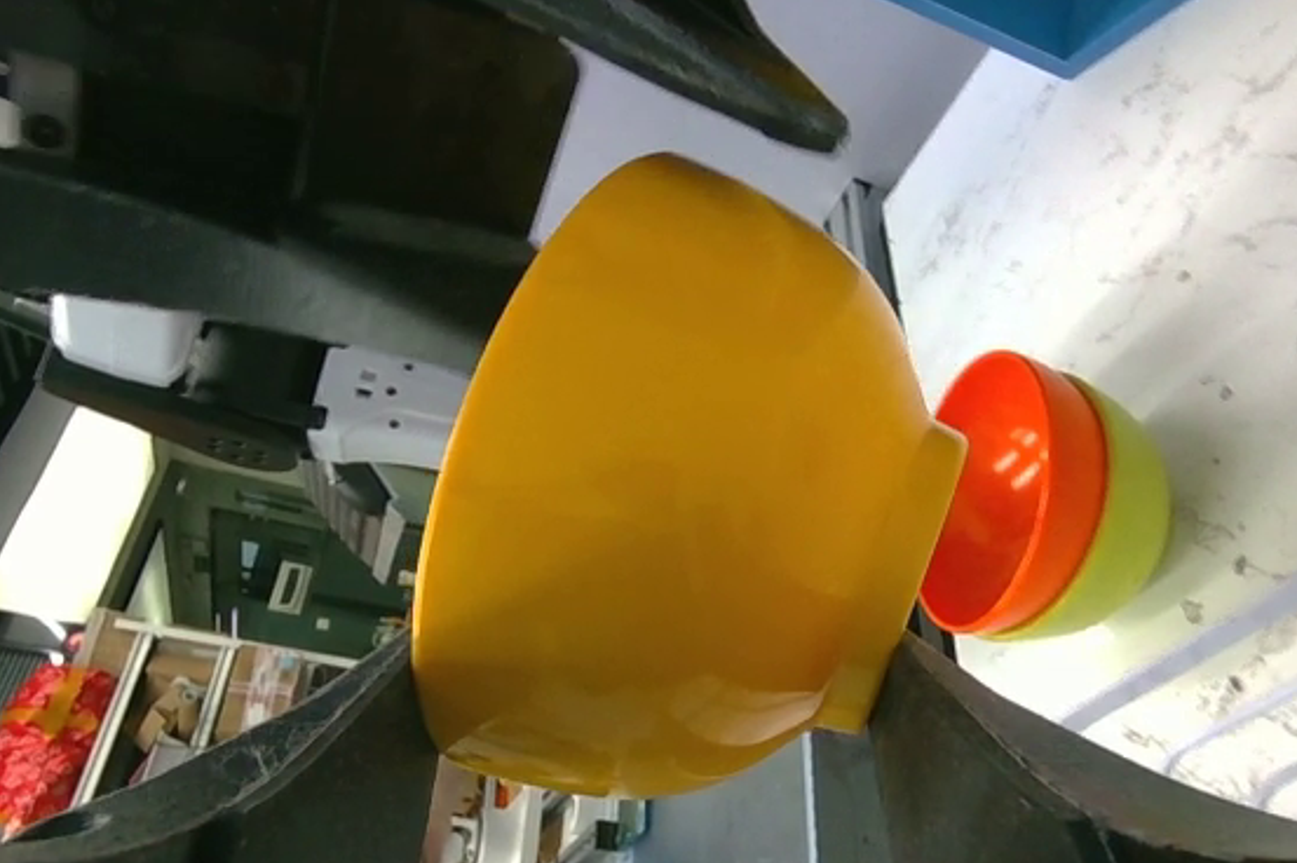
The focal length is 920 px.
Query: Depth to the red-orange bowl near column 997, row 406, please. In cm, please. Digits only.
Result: 38.0
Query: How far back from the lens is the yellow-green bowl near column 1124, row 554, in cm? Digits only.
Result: 33.1
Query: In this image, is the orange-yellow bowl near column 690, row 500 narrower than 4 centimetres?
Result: no
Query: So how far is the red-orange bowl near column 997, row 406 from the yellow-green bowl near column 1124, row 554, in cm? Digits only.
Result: 8.2
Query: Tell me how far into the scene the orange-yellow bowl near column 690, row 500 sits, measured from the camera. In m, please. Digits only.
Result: 0.116
